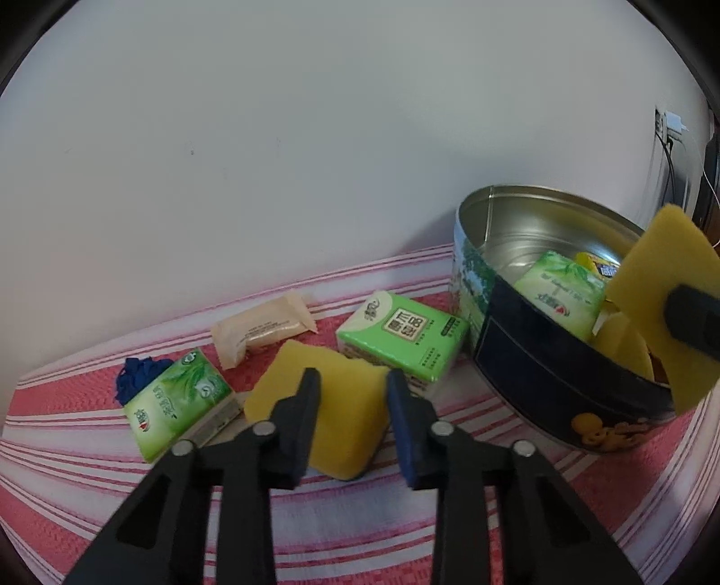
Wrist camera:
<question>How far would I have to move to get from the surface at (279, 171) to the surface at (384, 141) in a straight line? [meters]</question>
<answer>Just about 0.088 meters.</answer>
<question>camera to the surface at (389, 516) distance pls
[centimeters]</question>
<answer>It's about 11.4 centimeters away.</answer>
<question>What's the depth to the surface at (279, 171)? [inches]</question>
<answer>Its depth is about 7.5 inches.</answer>
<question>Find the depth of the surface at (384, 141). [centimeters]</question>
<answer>Roughly 19.4 centimeters from the viewpoint.</answer>
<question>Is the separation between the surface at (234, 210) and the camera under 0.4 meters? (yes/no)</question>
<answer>Yes</answer>
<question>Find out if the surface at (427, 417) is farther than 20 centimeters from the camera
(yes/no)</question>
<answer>No</answer>
